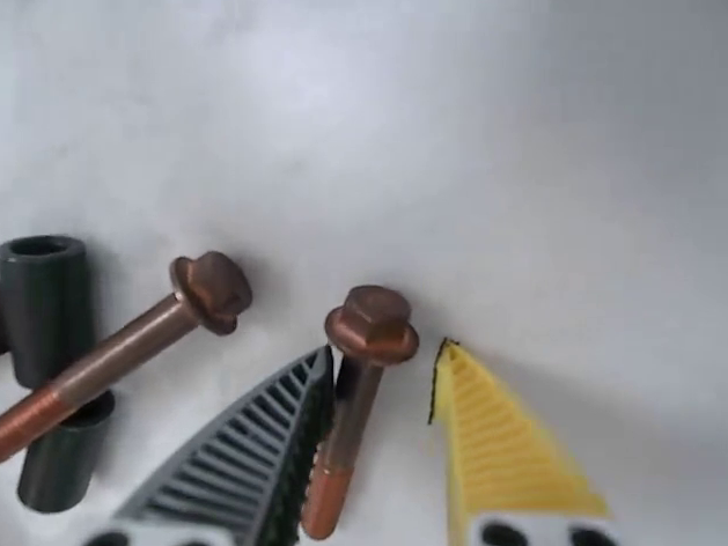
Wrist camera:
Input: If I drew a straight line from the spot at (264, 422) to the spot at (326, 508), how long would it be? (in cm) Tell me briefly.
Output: Somewhere around 5.2 centimetres.
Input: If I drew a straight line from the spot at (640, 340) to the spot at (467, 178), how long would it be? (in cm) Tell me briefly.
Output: Somewhere around 5.6 centimetres.
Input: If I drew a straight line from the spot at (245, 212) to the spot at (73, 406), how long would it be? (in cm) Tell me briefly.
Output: Somewhere around 6.3 centimetres.
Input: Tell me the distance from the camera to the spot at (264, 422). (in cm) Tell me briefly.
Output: It's 10.1 centimetres away.
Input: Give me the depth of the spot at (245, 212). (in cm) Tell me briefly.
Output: Close to 13.4 centimetres.
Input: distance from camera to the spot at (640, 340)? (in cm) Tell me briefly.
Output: Roughly 12.3 centimetres from the viewpoint.
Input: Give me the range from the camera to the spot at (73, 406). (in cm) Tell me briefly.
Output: The depth is 12.8 centimetres.
